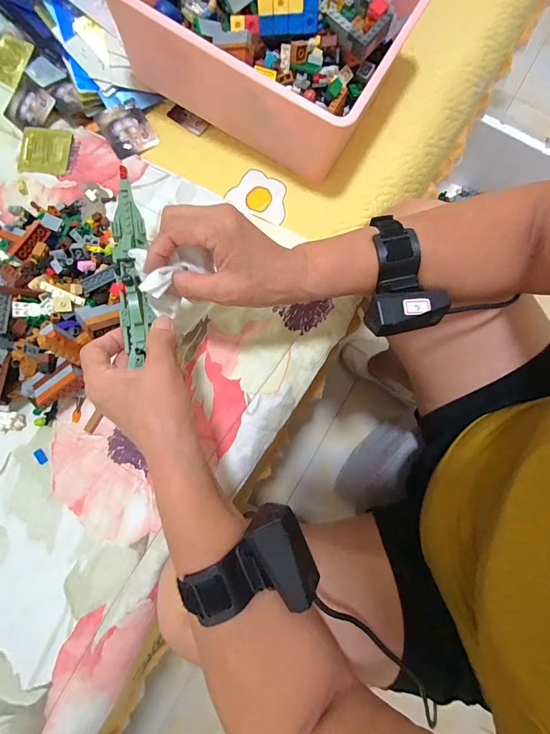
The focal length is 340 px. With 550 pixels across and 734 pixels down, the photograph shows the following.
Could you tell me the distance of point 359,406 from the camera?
0.851m

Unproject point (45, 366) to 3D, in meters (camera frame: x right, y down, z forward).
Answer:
(-0.244, -0.001, 0.360)

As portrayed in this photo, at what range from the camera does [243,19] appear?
14.44 inches

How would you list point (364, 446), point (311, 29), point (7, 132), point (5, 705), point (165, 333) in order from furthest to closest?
point (364, 446) > point (7, 132) > point (311, 29) > point (5, 705) > point (165, 333)

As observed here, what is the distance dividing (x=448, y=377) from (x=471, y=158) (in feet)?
2.396

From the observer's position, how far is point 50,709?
31.9 cm

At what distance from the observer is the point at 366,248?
0.963 ft

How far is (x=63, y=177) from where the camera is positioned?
43.3 centimetres

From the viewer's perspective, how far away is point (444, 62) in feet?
1.552

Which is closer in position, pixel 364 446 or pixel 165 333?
pixel 165 333

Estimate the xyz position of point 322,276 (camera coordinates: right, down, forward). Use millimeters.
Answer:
(41, -77, 290)

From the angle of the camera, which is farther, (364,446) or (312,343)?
(364,446)

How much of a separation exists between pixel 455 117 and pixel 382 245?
365 millimetres

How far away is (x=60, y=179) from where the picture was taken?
1.421 feet

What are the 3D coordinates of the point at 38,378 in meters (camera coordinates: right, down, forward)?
(-0.254, 0.013, 0.363)

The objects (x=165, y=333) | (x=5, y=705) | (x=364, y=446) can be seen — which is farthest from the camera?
(x=364, y=446)

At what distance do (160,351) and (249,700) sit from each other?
242 mm

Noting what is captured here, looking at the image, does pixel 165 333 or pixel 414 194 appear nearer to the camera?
pixel 165 333

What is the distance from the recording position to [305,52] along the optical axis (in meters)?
0.360

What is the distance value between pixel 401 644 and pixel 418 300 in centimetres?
32.2

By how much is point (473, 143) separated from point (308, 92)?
2.127ft

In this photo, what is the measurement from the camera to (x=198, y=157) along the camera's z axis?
1.446 feet

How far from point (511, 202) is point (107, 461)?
46.1cm
